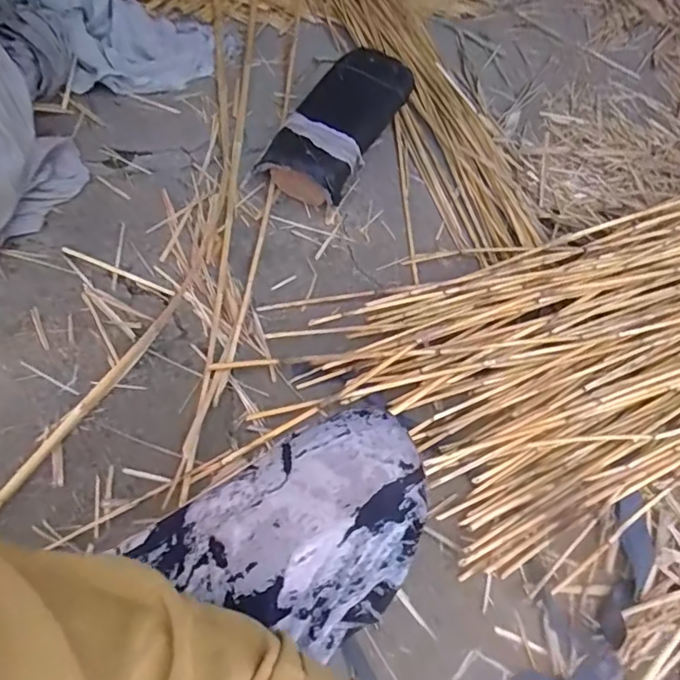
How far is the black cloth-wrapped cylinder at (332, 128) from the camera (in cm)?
110.0
